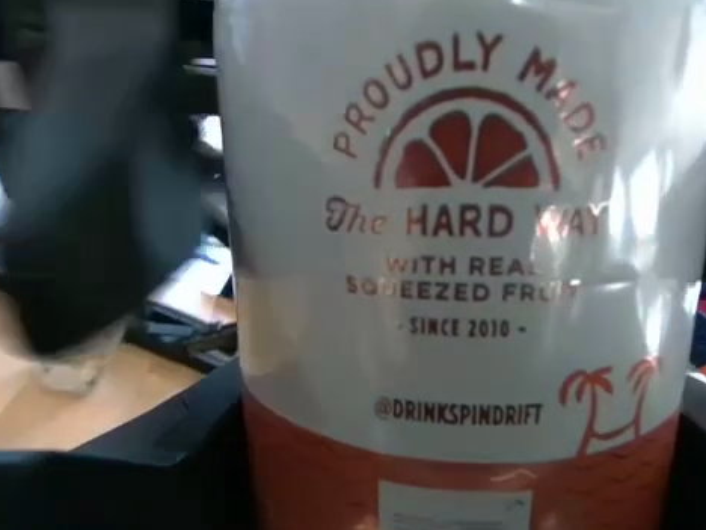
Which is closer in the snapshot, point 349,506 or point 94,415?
point 349,506

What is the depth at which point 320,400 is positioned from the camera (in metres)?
0.059

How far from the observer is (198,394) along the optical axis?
7.5 centimetres

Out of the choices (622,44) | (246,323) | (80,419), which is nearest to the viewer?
(622,44)

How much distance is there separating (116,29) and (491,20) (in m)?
0.065

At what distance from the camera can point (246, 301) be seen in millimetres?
66

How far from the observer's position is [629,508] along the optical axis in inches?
2.33

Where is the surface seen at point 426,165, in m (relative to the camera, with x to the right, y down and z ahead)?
(0.007, -0.010, 0.050)

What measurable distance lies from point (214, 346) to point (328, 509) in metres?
0.541

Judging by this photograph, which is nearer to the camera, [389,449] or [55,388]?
[389,449]

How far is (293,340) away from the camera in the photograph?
0.197 feet

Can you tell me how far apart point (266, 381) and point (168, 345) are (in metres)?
0.551

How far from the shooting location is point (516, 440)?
0.054 m

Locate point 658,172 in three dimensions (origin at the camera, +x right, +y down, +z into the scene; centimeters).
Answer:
(3.3, -1.0, 5.0)

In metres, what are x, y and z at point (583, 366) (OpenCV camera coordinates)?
(0.026, 0.011, 0.054)

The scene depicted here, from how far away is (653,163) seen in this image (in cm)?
5.0

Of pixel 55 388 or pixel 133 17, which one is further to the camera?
pixel 55 388

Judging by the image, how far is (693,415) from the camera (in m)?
0.065

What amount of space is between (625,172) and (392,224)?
0.97 inches

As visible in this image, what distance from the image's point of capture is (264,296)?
0.204ft

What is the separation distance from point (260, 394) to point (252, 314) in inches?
0.44

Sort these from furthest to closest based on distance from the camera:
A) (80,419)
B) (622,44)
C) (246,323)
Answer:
1. (80,419)
2. (246,323)
3. (622,44)

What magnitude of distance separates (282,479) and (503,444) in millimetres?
30
